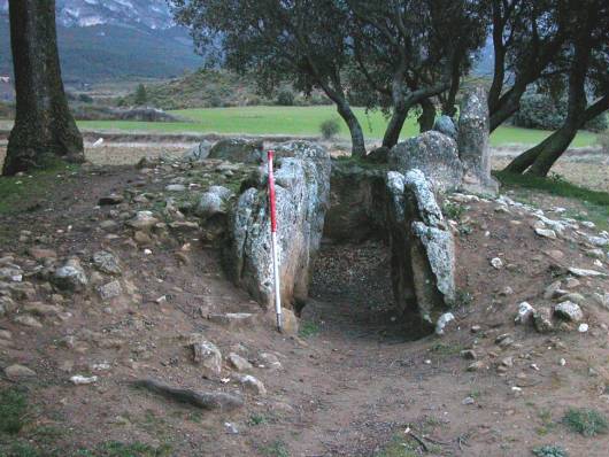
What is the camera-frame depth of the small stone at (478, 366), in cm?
941.4
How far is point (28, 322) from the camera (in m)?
8.27
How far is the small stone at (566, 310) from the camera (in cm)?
983.2
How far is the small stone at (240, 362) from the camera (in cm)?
878.9
